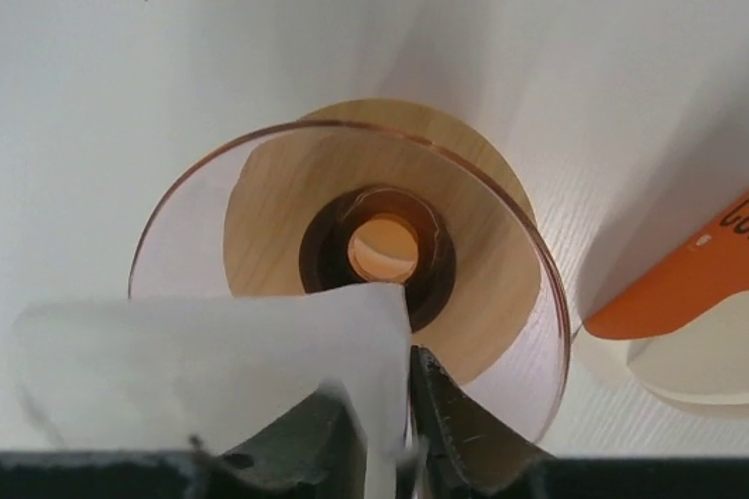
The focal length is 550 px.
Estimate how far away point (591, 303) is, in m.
0.35
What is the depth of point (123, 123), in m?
0.34
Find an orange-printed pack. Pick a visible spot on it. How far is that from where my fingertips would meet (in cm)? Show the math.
Where the fingertips would meet: pixel (388, 353), depth ≈ 14.9 cm
Orange-printed pack: pixel (729, 323), depth ≈ 29.5 cm
Forward = object depth - fingertip depth = 29.5 - 14.9 = 14.6 cm
Right of the fingertips ≈ 18.3 cm
Down from the fingertips ≈ 0.1 cm
Total distance = √(forward² + right² + down²) = √(14.6² + 18.3² + 0.1²) = 23.4 cm
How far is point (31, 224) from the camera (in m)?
0.37
